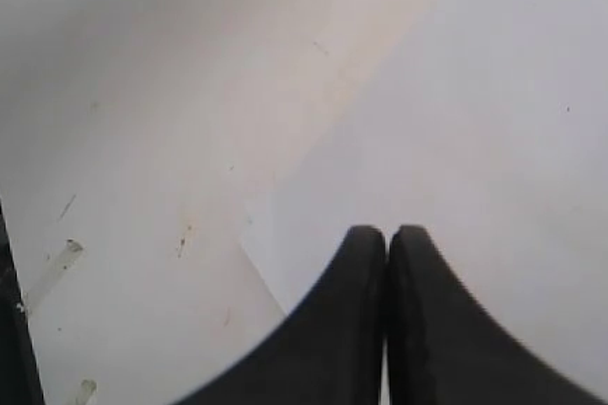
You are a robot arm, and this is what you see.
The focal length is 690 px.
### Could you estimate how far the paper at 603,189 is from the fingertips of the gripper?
I'd put it at 8.4in.

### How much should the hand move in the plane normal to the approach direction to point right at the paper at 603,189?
Move the gripper 4.0in to the right and 2.5in down.

